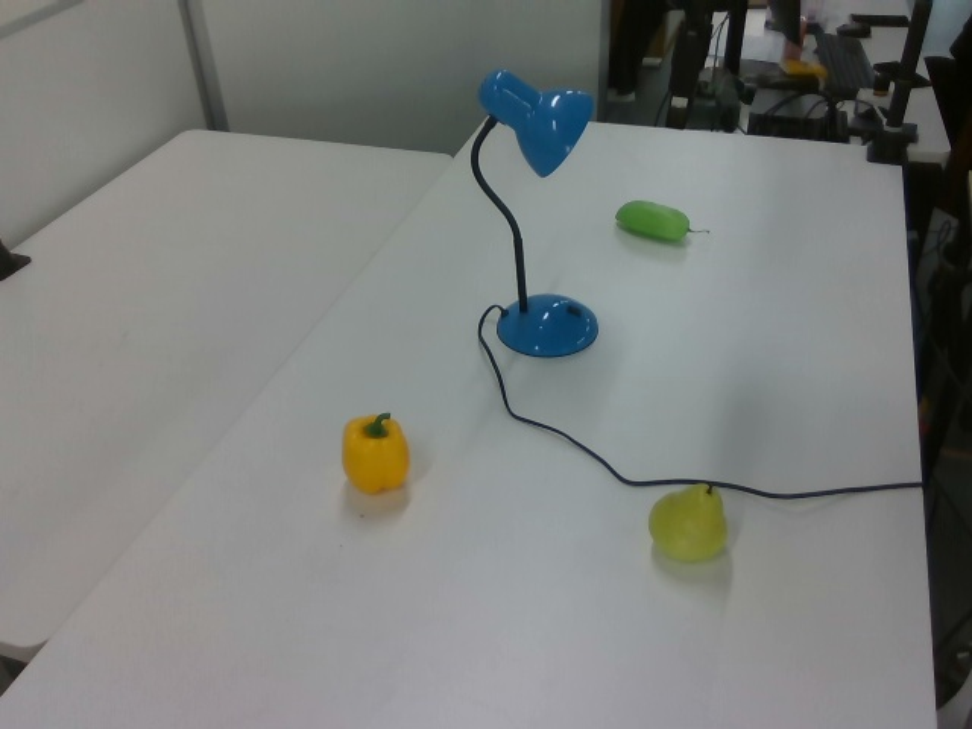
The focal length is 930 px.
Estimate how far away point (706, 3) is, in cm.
93.0
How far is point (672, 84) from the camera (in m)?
0.948
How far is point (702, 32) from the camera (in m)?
0.944
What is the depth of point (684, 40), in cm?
92.4
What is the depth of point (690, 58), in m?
0.932
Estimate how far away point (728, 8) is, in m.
0.940
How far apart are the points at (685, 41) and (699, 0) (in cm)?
4.5
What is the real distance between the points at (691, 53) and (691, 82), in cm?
2.8
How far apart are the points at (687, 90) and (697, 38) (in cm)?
5.1
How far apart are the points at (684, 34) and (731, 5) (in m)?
0.065
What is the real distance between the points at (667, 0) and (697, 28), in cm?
4.4
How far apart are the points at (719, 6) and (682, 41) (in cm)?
5.5
